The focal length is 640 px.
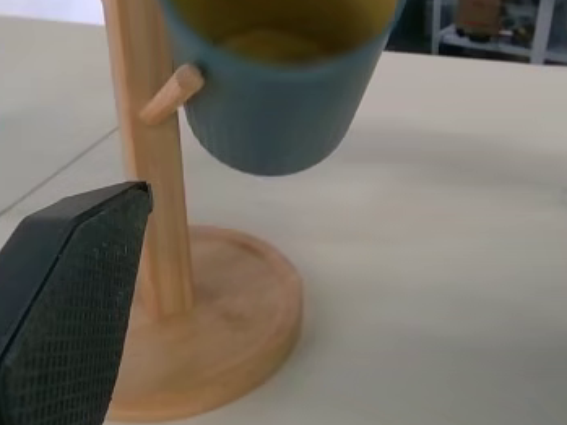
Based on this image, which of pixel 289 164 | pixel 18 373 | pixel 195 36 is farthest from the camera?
pixel 289 164

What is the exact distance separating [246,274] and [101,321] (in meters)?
0.243

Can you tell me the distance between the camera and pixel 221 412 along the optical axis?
0.268 m

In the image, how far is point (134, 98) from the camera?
9.26 inches

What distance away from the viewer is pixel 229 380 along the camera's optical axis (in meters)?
0.270

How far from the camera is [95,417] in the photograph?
8.1 centimetres

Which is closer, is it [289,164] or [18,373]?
[18,373]

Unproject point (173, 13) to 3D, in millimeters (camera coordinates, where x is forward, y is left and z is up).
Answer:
(192, 33, 61)

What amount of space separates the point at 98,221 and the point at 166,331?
0.217 m

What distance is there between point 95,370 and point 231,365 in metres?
0.198

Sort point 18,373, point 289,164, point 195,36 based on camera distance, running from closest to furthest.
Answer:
point 18,373 < point 195,36 < point 289,164

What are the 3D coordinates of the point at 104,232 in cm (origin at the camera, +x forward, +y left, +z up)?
(8.5, 2.3, -0.2)

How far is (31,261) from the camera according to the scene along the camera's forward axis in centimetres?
7.1

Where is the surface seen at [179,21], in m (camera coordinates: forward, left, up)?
(0.190, 0.031, 0.057)

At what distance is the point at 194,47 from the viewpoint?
0.191 m

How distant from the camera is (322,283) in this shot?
33.8 centimetres

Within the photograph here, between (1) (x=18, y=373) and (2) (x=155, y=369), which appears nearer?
(1) (x=18, y=373)

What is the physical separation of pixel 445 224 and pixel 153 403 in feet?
0.658

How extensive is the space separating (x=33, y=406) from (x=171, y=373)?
0.697ft

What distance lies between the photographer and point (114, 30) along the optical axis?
224 millimetres

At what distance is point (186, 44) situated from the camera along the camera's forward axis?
0.194 metres

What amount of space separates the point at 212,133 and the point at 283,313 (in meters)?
0.099
